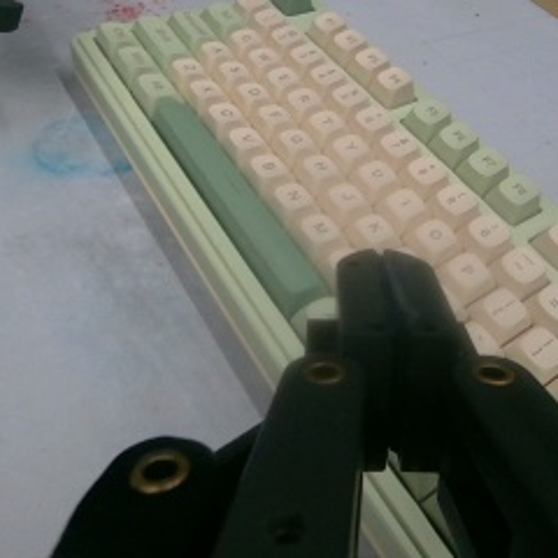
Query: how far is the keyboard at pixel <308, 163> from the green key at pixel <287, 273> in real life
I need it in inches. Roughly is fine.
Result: approx 2 in
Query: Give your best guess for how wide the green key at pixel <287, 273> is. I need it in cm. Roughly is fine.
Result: Probably around 2 cm.
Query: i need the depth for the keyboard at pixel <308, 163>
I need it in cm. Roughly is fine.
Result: Around 21 cm.
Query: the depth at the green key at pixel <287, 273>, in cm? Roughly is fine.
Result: I'd say 18 cm.
